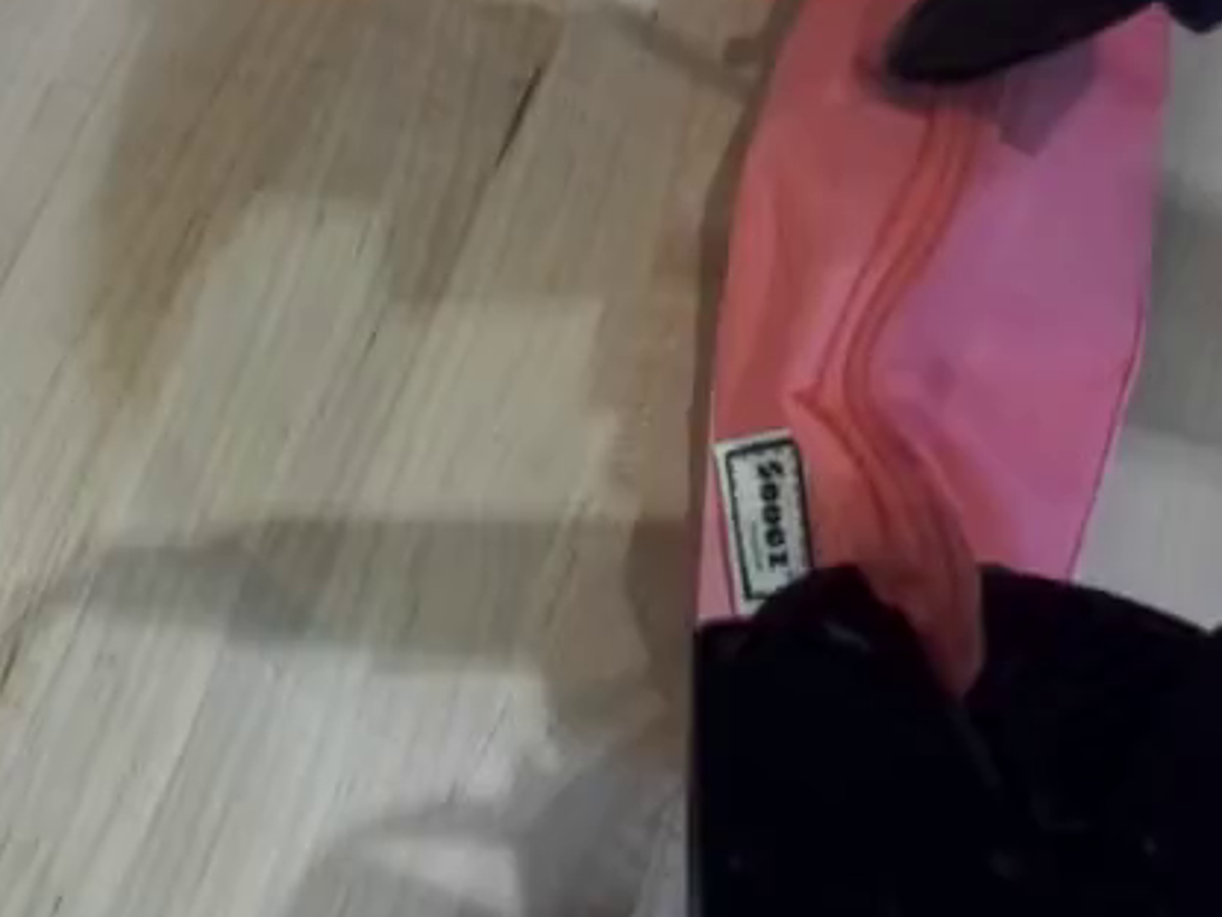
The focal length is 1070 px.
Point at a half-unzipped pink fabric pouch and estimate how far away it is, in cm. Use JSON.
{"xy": [938, 263], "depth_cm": 20.1}
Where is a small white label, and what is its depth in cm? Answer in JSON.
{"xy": [762, 471], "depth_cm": 20.9}
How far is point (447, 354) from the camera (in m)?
0.26
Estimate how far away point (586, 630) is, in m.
0.25
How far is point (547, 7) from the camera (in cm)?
27.5
